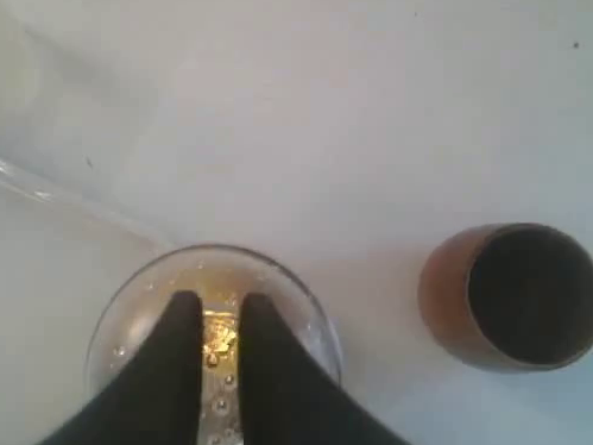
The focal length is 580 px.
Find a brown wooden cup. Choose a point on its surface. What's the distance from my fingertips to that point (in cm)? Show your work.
Where the fingertips would meet: at (227, 370), depth ≈ 12.0 cm
Brown wooden cup: at (506, 292), depth ≈ 31.9 cm
Ahead = object depth - fingertip depth = 31.9 - 12.0 = 19.9 cm
Right of the fingertips ≈ 15.2 cm
Down from the fingertips ≈ 1.2 cm
Straight-line distance = √(ahead² + right² + down²) = √(19.9² + 15.2² + 1.2²) = 25.1 cm
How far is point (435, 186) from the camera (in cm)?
36.6
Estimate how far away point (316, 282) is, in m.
0.360
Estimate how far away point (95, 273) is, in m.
0.365
